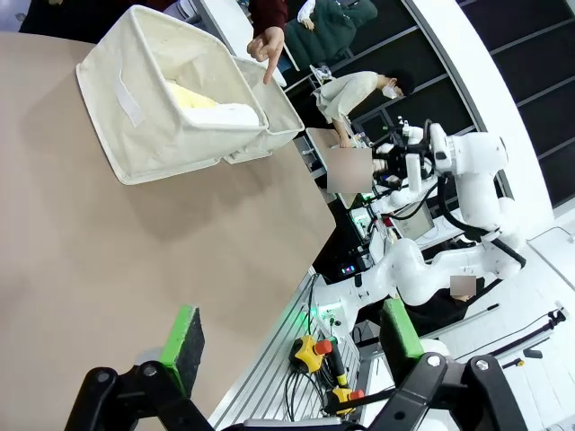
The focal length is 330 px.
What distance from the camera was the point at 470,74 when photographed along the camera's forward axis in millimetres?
3758

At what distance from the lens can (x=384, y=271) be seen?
1.026 meters

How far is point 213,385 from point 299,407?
463 mm

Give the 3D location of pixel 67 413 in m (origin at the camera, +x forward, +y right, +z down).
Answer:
(0.210, -0.200, 0.176)

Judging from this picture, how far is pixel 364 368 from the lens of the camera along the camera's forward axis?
4.012ft

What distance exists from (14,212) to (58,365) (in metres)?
0.155

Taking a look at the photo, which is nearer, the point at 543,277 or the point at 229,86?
the point at 229,86

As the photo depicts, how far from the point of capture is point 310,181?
3.771 feet

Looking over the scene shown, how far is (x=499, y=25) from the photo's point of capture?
11.122ft

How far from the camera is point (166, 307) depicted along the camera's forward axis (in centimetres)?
38.1

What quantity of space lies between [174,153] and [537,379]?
3.125 m

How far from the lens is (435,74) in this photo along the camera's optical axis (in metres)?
4.077

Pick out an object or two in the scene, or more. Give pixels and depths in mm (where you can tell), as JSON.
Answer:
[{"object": "white towel", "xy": [229, 113]}, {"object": "pale yellow towel", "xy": [193, 94], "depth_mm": 531}]

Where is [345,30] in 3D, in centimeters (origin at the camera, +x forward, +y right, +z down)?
(262.2, 54.0, -175.2)

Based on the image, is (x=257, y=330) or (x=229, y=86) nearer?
(x=257, y=330)

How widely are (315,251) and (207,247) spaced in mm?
439

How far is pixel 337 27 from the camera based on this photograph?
2611mm

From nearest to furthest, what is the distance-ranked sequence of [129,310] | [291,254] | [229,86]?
[129,310] < [229,86] < [291,254]
